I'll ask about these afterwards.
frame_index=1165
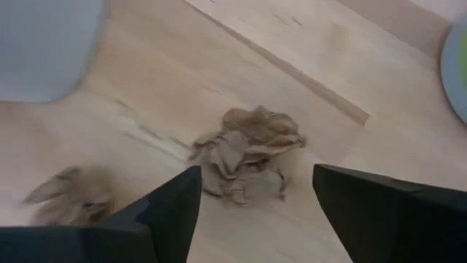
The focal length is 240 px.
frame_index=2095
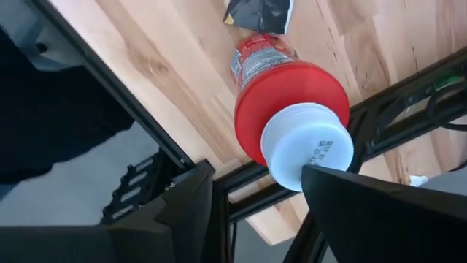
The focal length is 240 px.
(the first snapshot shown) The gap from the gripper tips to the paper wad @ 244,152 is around 3.6 cm.
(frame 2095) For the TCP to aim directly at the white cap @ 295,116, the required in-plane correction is 1.6 cm to the right and 2.6 cm up.
